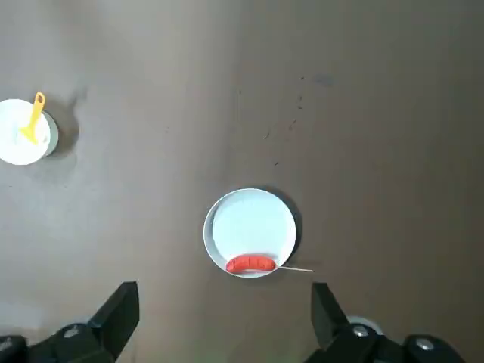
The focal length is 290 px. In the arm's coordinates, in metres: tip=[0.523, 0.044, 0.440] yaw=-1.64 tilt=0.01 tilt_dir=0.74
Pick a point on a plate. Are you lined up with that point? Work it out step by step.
Plate: pixel (249, 221)
Spot straight below the gripper: (240, 186)
Offset right in the picture ~ 0.017 m
Offset up in the picture ~ -0.071 m
Picture right, in the arm's axes = (cos(yaw), sin(yaw)) = (cos(-1.64), sin(-1.64)) = (-0.069, -0.998)
Picture up, in the arm's axes = (-sin(yaw), cos(yaw)) = (0.998, -0.069)
Move = offset right * picture right + offset up * picture up = 0.017 * (-0.069, -0.998) + (-0.071) * (0.998, -0.069) = (-0.072, -0.012) m
Goal = tip + move = (0.523, 0.044) + (-0.072, -0.012) = (0.451, 0.032) m
Length of the move = sqrt((-0.072)**2 + (-0.012)**2) = 0.073 m
Lined up (within 0.02 m)? 0.073 >= 0.02, so no
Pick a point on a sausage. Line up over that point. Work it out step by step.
Sausage: pixel (243, 262)
Spot straight below the gripper: (240, 186)
Offset right in the picture ~ 0.002 m
Offset up in the picture ~ -0.149 m
Picture right, in the arm's axes = (cos(yaw), sin(yaw)) = (cos(-1.64), sin(-1.64)) = (-0.069, -0.998)
Picture up, in the arm's axes = (-sin(yaw), cos(yaw)) = (0.998, -0.069)
Move = offset right * picture right + offset up * picture up = 0.002 * (-0.069, -0.998) + (-0.149) * (0.998, -0.069) = (-0.149, 0.008) m
Goal = tip + move = (0.523, 0.044) + (-0.149, 0.008) = (0.374, 0.052) m
Length of the move = sqrt((-0.149)**2 + 0.008**2) = 0.149 m
Lined up before moving (within 0.02 m)? 0.149 >= 0.02, so no
